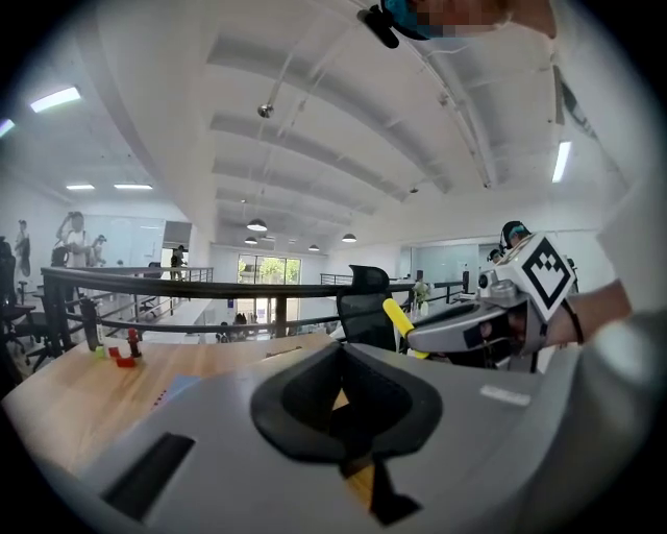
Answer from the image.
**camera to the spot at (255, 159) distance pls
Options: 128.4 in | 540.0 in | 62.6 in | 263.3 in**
128.4 in

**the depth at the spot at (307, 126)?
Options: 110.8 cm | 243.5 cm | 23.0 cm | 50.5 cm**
243.5 cm

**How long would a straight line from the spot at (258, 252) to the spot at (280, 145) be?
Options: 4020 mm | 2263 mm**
4020 mm

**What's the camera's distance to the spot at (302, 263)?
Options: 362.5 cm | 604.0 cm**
604.0 cm

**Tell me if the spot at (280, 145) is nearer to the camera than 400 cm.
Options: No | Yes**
Yes

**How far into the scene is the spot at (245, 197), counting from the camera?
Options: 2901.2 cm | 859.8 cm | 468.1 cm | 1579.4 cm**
468.1 cm

